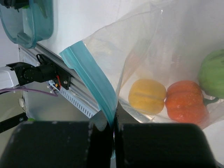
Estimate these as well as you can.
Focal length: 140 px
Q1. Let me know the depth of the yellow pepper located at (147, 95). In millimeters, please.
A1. Approx. 274 millimetres

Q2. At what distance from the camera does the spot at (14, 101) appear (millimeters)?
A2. Approx. 826 millimetres

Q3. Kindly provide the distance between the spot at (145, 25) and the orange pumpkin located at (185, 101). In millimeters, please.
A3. Approx. 182 millimetres

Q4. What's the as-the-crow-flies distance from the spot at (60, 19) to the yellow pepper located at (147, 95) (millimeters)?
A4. Approx. 385 millimetres

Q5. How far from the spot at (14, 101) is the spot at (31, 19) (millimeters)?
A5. Approx. 617 millimetres

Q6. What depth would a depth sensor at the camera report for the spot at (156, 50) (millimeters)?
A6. Approx. 306 millimetres

